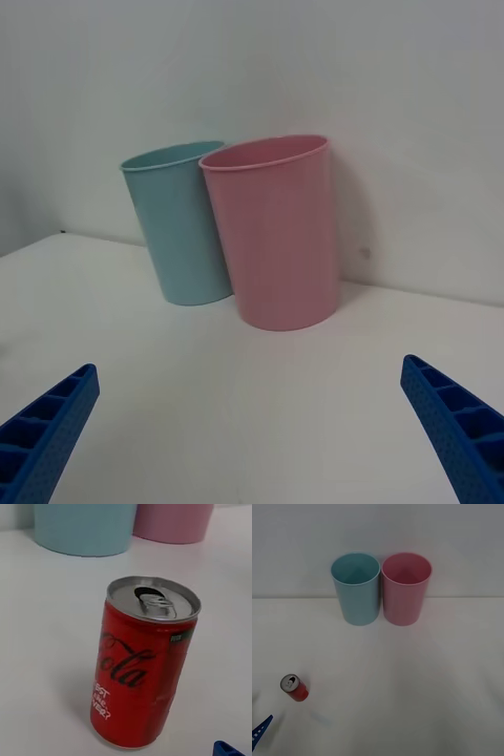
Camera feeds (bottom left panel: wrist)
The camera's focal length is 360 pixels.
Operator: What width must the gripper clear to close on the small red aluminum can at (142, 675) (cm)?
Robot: About 4.9 cm.
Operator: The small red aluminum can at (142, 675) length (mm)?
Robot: About 111 mm.
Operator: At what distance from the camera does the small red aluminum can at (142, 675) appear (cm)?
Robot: About 19.8 cm.
